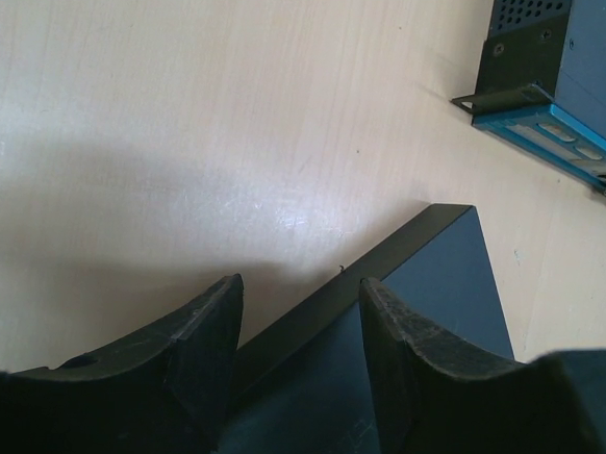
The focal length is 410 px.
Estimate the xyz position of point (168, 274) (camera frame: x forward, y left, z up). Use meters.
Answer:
(0.138, 0.045, -0.016)

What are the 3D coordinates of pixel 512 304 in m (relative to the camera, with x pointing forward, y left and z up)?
(0.251, -0.133, -0.049)

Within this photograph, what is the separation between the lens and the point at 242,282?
0.148 m

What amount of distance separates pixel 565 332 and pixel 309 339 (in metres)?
0.250

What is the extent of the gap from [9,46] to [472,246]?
181 millimetres

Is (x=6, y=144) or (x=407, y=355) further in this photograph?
(x=6, y=144)

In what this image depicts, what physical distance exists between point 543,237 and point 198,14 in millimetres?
244

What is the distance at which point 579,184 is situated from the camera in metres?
0.284

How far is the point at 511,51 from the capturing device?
0.200 m

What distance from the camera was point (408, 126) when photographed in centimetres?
19.1

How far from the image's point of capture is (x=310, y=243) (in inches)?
6.59

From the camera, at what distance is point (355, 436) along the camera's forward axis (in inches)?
5.90

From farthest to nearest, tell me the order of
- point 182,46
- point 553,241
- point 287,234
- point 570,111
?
point 553,241 → point 570,111 → point 287,234 → point 182,46

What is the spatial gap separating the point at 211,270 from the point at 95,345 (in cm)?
4.3

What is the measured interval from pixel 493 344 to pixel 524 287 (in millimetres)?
75

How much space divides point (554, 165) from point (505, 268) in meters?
0.079

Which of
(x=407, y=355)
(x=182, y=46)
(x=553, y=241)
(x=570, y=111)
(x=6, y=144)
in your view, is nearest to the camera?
(x=407, y=355)

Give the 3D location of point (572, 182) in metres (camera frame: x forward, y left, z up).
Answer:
(0.277, -0.188, 0.031)

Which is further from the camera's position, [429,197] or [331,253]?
[429,197]

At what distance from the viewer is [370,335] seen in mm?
115

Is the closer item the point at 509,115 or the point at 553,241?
the point at 509,115

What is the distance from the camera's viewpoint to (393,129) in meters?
0.186

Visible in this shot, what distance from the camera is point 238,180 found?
5.87 inches
